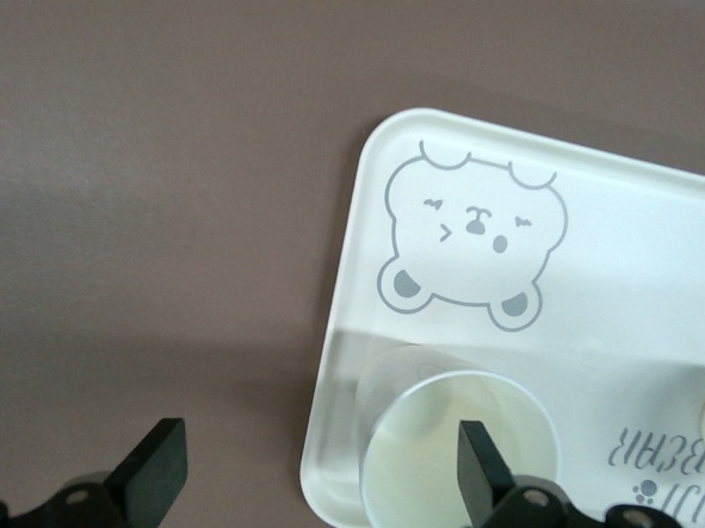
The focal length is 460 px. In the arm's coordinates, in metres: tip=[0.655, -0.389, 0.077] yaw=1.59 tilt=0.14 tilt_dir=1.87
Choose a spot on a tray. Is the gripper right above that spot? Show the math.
Tray: at (632, 279)
Where the gripper would land: (311, 385)
Offset right in the image ≈ 0.183 m
Offset up in the image ≈ 0.049 m
Image right, in the arm's axes = (cos(yaw), sin(yaw)) = (cos(1.59), sin(1.59)) = (-0.019, 1.000)
Image up, in the arm's axes = (-sin(yaw), cos(yaw)) = (-1.000, -0.019)
Move = offset right × image right + offset up × image up = 0.183 × (-0.019, 1.000) + 0.049 × (-1.000, -0.019) = (-0.052, 0.182) m
New position = tip + move = (0.655, -0.389) + (-0.052, 0.182) = (0.603, -0.207) m
Distance to move = √((-0.052)² + 0.182²) = 0.189 m
Lined up (within 0.02 m)? 0.189 ≥ 0.02, so no
